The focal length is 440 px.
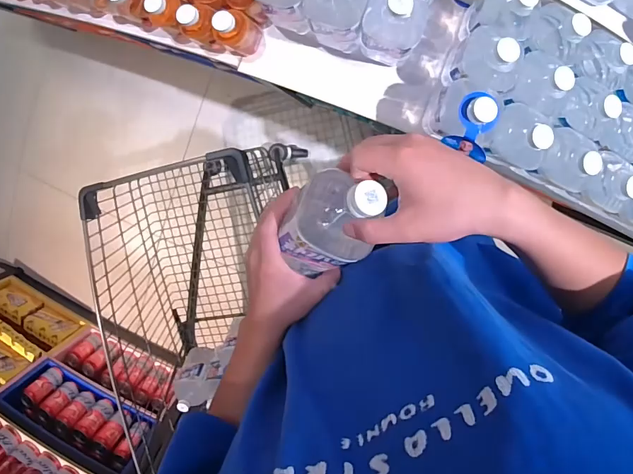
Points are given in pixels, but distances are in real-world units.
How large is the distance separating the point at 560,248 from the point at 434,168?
125 millimetres

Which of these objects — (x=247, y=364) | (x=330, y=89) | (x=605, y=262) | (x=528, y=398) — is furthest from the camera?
(x=330, y=89)

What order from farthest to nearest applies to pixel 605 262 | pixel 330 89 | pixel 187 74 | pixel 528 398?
pixel 187 74
pixel 330 89
pixel 605 262
pixel 528 398

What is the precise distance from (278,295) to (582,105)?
0.483 meters

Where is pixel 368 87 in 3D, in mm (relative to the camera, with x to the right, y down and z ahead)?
(87, -244, 680)

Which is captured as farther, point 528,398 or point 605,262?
point 605,262

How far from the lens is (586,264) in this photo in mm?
312

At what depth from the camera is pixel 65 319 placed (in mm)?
1540

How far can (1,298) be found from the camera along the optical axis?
1424 millimetres

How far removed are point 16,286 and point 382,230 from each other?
178.3 centimetres

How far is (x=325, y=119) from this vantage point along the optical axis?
145.0 centimetres

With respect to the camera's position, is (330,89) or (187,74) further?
(187,74)

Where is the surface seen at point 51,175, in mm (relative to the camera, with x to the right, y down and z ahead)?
(-1101, -237, 1556)

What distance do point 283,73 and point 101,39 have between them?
120.3 cm

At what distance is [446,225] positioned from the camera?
32.2cm

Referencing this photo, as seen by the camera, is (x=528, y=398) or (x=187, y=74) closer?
(x=528, y=398)

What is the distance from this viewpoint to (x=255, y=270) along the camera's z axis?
46.6 centimetres

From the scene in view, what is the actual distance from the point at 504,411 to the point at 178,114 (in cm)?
150.8

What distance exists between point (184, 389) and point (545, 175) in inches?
36.29

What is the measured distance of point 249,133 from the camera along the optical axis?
1495 millimetres

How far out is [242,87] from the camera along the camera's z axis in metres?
1.415

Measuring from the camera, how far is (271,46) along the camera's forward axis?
67.1cm

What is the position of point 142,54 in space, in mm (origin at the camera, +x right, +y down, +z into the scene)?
(-650, -671, 1423)
